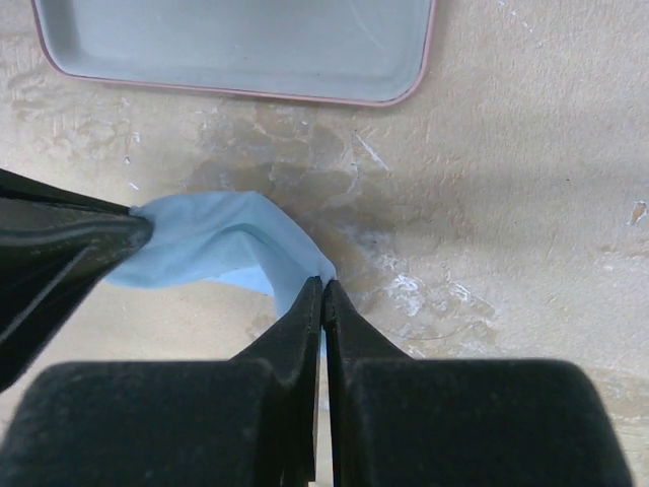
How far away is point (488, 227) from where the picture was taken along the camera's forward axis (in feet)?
0.54

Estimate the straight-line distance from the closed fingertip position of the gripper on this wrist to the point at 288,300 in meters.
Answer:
0.02

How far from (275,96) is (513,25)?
0.09 metres

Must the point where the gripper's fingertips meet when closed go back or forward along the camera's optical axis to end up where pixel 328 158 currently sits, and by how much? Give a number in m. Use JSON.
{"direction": "forward", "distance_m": 0.020}

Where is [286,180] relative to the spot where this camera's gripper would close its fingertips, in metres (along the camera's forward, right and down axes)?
(0.029, -0.019, -0.047)

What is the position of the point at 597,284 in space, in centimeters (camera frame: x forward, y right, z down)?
(16.1, 10.9, 1.5)

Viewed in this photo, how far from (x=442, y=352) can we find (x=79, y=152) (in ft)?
0.68

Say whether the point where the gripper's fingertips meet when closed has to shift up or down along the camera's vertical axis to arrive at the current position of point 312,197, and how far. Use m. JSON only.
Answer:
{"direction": "up", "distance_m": 0.039}

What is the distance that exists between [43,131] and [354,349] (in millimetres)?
210

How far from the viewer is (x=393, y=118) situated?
0.515 feet

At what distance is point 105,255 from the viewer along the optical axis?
146mm

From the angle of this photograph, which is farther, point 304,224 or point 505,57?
point 304,224

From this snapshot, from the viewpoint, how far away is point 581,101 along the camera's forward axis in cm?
13.9

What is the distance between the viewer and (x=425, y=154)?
159 mm

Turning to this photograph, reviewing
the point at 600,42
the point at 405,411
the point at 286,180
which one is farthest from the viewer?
the point at 286,180

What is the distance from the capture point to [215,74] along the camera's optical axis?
6.41 inches

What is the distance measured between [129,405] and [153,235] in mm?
140

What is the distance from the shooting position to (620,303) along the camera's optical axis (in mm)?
161

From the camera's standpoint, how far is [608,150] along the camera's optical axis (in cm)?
14.2

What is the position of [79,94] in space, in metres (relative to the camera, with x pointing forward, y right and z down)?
(0.189, -0.121, -0.074)

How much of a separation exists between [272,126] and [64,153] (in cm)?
11.9

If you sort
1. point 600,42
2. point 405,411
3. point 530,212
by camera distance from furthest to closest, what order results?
point 530,212, point 600,42, point 405,411

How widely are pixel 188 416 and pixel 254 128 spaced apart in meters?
0.16

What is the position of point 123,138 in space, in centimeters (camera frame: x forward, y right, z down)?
(19.2, -10.1, -5.4)

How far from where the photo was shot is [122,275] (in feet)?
0.55

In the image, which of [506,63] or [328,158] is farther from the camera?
[328,158]
